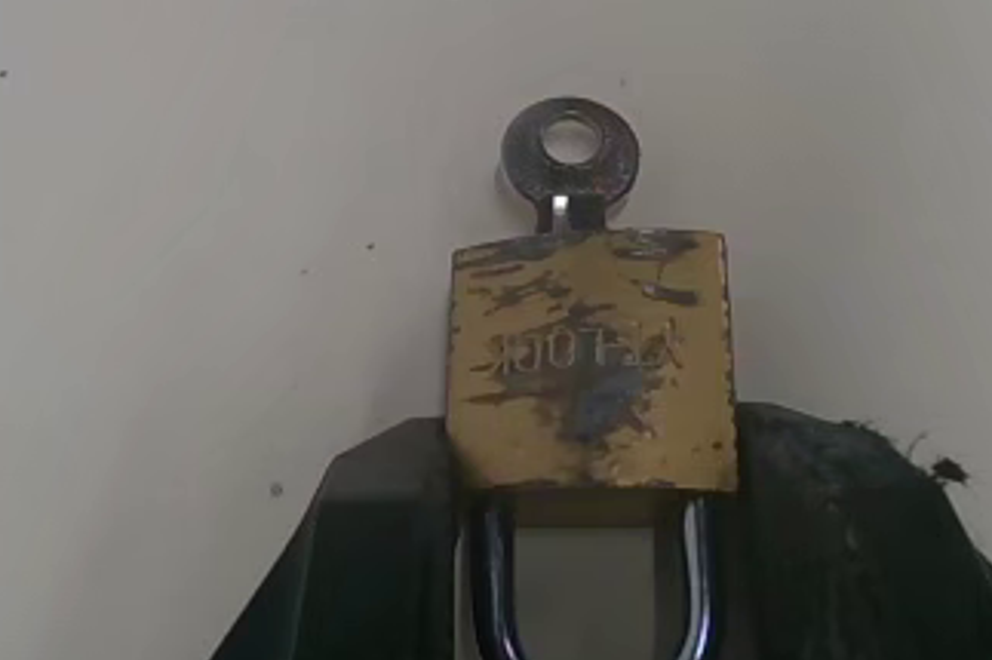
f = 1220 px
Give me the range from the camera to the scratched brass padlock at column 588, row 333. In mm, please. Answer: 96mm
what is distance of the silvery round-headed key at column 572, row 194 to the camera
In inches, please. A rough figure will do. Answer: 4in
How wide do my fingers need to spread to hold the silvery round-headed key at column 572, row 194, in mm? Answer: 12mm
